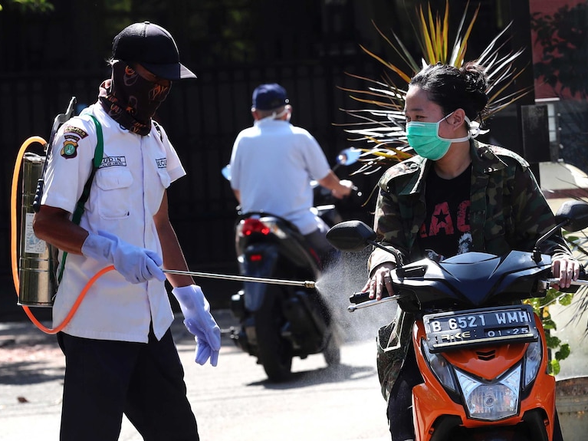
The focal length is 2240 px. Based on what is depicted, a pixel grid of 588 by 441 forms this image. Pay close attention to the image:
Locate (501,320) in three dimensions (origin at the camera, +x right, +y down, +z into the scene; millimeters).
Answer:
(582, 281, 6283)

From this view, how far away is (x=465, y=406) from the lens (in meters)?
6.12

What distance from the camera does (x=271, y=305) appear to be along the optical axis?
1495cm

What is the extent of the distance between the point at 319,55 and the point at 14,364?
10259 mm

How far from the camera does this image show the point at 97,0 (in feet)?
97.1

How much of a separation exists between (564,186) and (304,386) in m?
3.80

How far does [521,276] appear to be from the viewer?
6443 mm

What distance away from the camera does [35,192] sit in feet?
25.8

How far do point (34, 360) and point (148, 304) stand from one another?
11.1 meters

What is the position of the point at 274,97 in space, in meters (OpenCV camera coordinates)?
(-0.14, -0.88, 16.03)

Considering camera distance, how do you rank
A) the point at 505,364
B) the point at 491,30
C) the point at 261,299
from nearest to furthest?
the point at 505,364 → the point at 261,299 → the point at 491,30

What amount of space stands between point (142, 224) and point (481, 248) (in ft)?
4.15

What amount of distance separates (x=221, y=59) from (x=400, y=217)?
22286 millimetres

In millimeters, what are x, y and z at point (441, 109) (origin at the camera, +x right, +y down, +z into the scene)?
(497, -376, 7579)

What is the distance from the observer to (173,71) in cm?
785

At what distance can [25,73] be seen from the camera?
27460mm

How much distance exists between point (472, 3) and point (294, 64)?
2263 mm

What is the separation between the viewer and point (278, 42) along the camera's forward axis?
97.1 ft

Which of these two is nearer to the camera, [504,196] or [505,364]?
[505,364]

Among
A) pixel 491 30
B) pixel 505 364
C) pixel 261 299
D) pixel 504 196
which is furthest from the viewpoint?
pixel 491 30

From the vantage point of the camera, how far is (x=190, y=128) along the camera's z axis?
28.8 metres

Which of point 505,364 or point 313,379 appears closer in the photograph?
point 505,364

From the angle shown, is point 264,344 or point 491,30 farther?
point 491,30
